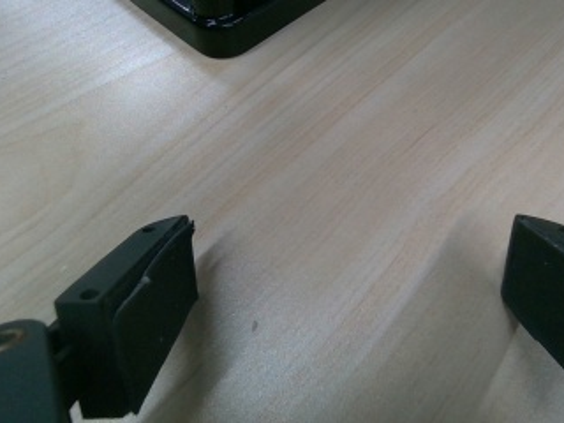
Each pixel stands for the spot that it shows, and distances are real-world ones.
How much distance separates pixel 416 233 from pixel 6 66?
160 millimetres

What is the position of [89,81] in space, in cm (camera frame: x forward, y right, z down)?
(14.5, -7.0, -4.7)

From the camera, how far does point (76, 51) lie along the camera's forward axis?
0.502 ft

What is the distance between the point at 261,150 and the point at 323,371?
0.228 feet

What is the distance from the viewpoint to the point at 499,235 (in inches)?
4.22

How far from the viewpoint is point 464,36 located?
14.7 cm

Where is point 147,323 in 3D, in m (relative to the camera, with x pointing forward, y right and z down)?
(0.072, -0.024, 0.020)

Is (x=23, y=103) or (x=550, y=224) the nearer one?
(x=550, y=224)

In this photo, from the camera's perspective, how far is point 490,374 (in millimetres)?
90

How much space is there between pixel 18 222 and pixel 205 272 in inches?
2.32

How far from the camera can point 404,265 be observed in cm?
10.5

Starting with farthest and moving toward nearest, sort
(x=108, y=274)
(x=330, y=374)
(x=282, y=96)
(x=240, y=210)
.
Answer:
(x=282, y=96)
(x=240, y=210)
(x=330, y=374)
(x=108, y=274)

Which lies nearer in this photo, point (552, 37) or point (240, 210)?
point (240, 210)

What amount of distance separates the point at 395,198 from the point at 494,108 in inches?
2.11

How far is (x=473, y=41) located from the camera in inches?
5.74

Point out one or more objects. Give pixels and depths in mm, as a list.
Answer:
- table (362, 159): 122 mm

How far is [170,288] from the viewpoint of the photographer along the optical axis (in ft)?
0.261

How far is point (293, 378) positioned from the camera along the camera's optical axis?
0.093 m
